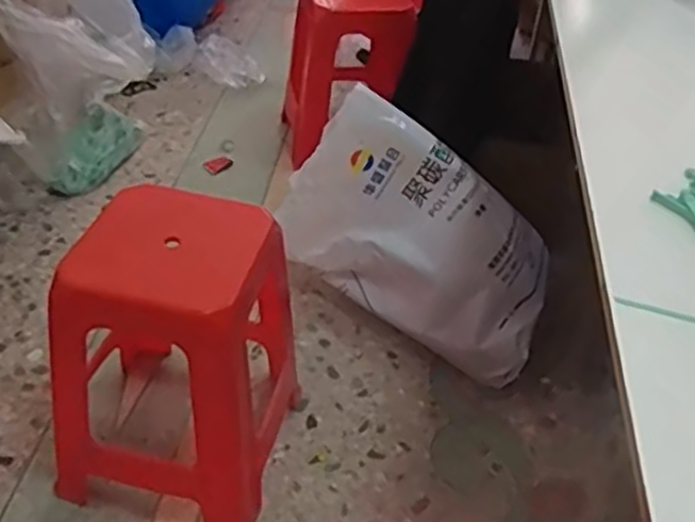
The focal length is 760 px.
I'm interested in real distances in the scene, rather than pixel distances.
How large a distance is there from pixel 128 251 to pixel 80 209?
2.911 ft

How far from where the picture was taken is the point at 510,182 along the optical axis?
179.9 centimetres

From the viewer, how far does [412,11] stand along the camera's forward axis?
6.783ft

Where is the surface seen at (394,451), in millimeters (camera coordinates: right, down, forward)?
(90, 360, 1458)

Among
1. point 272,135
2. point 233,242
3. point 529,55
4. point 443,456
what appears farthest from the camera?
point 272,135

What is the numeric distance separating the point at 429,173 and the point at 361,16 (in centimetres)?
68.1

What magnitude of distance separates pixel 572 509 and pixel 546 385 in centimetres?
29.2

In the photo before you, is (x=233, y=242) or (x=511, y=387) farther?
(x=511, y=387)

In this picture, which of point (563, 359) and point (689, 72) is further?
point (563, 359)

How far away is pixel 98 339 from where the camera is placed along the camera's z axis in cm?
143.9

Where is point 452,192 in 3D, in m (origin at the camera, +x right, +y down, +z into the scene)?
(0.217, -0.142, 1.545)

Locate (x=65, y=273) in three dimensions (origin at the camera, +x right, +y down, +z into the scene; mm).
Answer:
(-407, 17, 1098)

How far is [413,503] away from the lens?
54.23 inches

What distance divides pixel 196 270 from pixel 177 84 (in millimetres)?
1599

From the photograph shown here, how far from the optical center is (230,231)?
1.184m

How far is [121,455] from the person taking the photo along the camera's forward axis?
1.296m

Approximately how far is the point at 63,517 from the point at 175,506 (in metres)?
0.181

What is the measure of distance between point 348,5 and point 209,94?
706 millimetres

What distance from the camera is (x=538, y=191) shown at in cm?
179.2

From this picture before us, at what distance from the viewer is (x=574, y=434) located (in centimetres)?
150.2

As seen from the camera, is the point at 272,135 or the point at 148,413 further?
the point at 272,135

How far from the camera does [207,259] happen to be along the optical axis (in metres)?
1.160

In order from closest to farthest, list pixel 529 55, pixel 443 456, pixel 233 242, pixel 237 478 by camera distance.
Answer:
pixel 233 242
pixel 237 478
pixel 443 456
pixel 529 55
